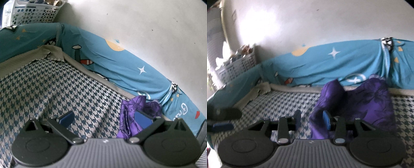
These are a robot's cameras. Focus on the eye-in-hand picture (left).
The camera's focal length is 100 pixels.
The depth of point (52, 46) exceeds that of point (49, 28) by 6 cm.
The depth of the white wall @ (142, 25) exceeds that of point (34, 72) by 11 cm.
The depth of point (150, 92) exceeds that of point (41, 79) by 15 cm.
The depth of point (102, 45) exceeds that of point (76, 85) by 8 cm.
Measured point to point, the white wall @ (142, 25) and point (102, 45) are 24 cm apart.
